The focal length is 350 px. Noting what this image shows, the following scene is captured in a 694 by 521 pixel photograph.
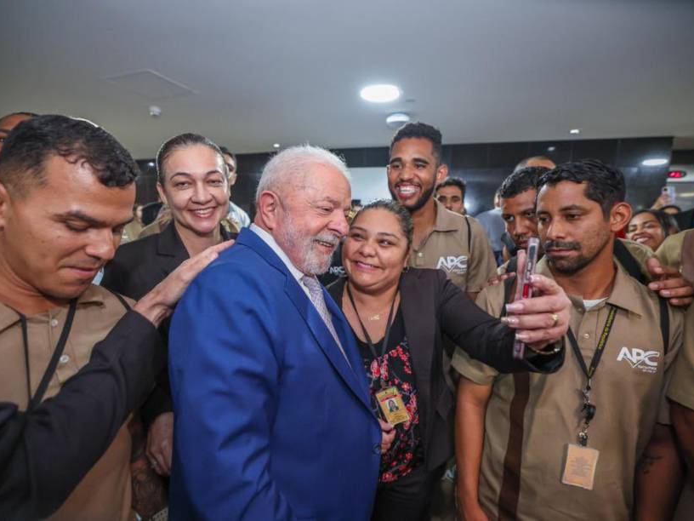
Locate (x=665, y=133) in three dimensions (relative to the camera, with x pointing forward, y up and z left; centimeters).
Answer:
(751, 266, -664)

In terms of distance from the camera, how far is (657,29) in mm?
3542

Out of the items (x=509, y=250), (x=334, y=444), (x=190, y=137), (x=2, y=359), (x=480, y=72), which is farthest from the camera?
(x=480, y=72)

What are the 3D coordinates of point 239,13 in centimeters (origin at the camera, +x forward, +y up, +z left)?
(317, 228, 100)

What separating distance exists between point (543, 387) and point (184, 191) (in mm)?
2070

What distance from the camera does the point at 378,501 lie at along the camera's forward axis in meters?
1.79

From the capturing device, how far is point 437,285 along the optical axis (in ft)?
6.29

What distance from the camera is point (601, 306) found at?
1614 mm

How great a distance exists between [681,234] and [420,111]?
15.7ft

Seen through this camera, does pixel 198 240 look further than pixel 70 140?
Yes

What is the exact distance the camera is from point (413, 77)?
4639 millimetres

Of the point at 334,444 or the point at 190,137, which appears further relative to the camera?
the point at 190,137

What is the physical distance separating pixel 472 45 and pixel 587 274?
321 cm

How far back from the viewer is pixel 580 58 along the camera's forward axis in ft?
13.5

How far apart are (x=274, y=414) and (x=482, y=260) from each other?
2.16 metres

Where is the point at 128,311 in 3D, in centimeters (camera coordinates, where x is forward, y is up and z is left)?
(118, -18, 76)

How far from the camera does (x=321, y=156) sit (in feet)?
4.72

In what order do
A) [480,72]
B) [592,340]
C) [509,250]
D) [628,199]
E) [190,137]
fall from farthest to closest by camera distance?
[628,199]
[480,72]
[509,250]
[190,137]
[592,340]

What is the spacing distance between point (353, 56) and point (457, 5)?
4.37 feet

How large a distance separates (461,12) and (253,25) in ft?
6.49

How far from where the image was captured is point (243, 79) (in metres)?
4.75

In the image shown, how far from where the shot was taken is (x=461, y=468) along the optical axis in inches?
69.8
